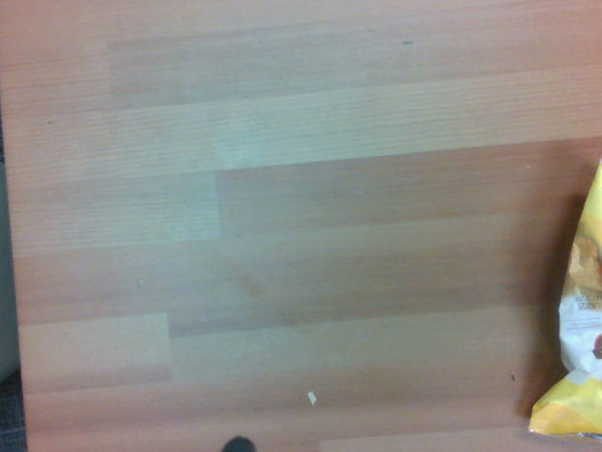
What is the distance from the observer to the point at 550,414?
418mm

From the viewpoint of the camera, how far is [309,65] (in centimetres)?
43.9

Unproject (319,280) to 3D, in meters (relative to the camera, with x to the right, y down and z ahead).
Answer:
(0.012, 0.034, 0.439)

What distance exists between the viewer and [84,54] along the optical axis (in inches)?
17.22

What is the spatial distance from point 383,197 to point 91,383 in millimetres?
217

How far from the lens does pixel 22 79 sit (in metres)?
0.437

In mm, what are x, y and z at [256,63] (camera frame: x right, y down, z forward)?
(-28, -103, 439)

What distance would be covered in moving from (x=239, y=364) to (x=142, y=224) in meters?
0.107

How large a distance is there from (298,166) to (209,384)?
148mm

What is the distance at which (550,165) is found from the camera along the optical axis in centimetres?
43.8

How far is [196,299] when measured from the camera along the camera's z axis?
0.438m

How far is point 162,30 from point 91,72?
53 millimetres

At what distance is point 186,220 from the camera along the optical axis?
0.439 meters

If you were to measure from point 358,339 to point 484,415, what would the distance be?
0.295ft

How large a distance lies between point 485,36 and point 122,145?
239mm

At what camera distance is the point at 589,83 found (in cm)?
43.9

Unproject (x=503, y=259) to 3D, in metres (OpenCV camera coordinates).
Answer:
(0.126, 0.021, 0.438)

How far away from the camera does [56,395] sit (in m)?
0.438
